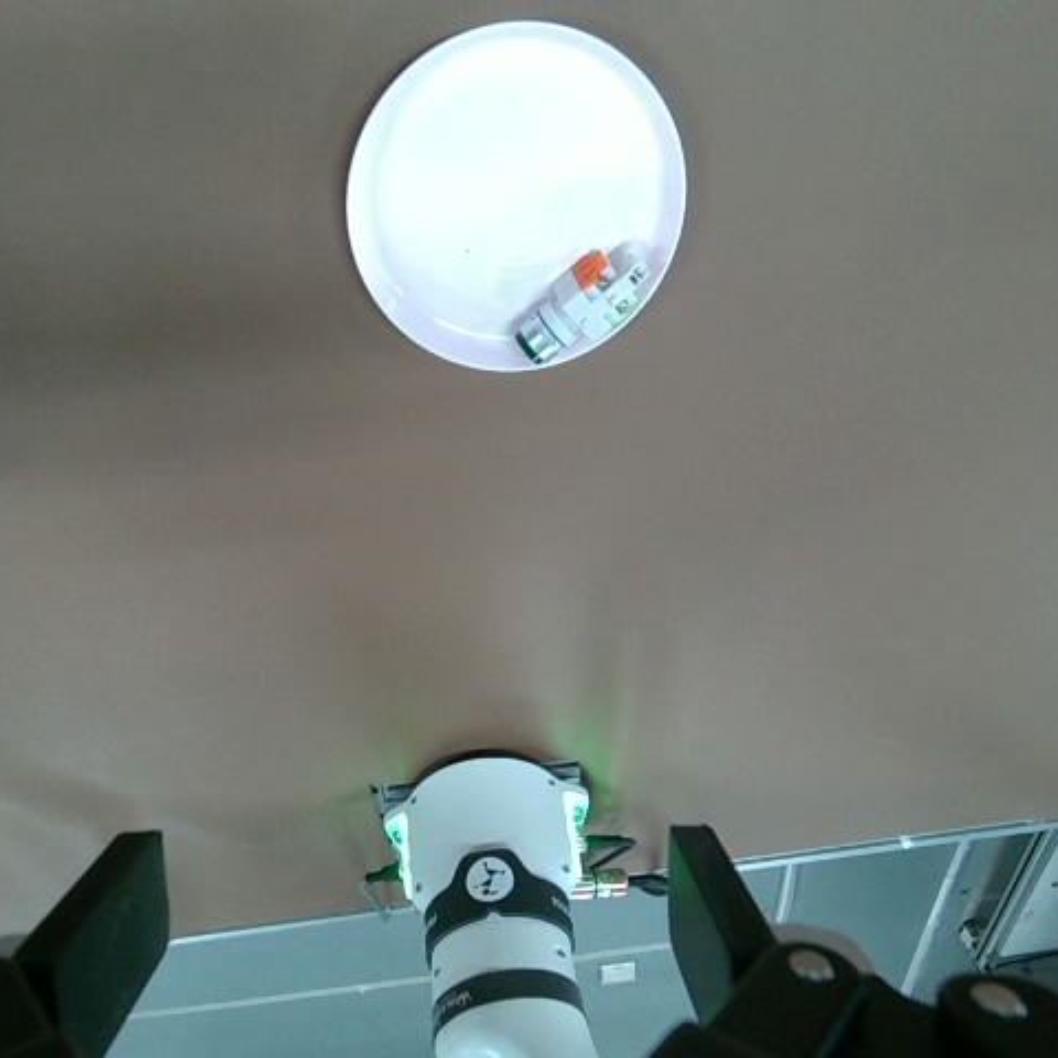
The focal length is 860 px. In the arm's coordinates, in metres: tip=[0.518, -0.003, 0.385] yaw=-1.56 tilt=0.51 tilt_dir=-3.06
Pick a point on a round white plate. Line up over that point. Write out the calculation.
Round white plate: pixel (521, 153)
Spot straight below the gripper: (415, 235)
Offset right in the image ≈ 0.059 m
Offset up in the image ≈ 0.041 m
Image right, in the arm's axes = (cos(yaw), sin(yaw)) = (cos(-1.56), sin(-1.56)) = (0.011, -1.000)
Image up, in the arm's axes = (-sin(yaw), cos(yaw)) = (1.000, 0.011)
Move = offset right × image right + offset up × image up = 0.059 × (0.011, -1.000) + 0.041 × (1.000, 0.011) = (0.042, -0.059) m
Target = tip + move = (0.518, -0.003) + (0.042, -0.059) = (0.560, -0.062) m
Distance to move = √(0.042² + (-0.059)²) = 0.072 m
Lined up to begin with (within 0.02 m)? 0.072 ≥ 0.02, so no
